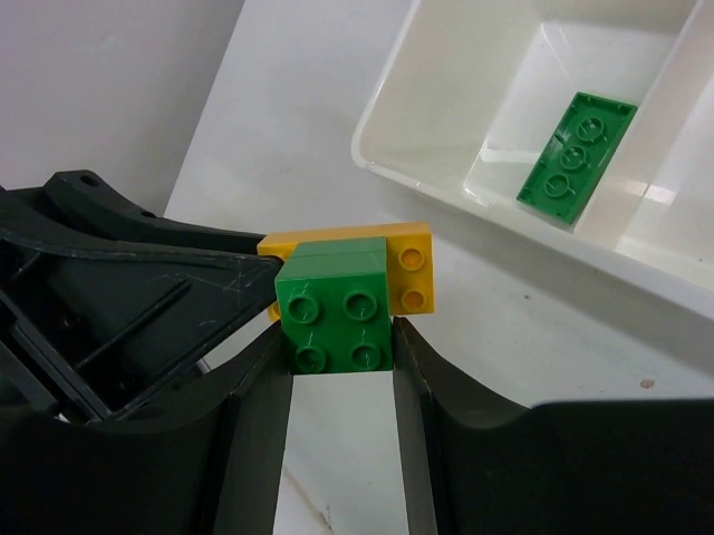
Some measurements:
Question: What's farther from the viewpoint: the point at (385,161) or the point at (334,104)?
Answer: point at (334,104)

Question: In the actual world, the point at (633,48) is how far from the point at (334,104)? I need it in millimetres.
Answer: 227

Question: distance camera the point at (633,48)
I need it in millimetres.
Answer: 228

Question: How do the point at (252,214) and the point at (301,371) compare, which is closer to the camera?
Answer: point at (301,371)

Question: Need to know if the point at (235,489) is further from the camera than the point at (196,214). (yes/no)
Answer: No

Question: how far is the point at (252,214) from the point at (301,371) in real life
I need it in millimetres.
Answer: 333

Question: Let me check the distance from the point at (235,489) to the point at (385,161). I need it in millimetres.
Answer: 187

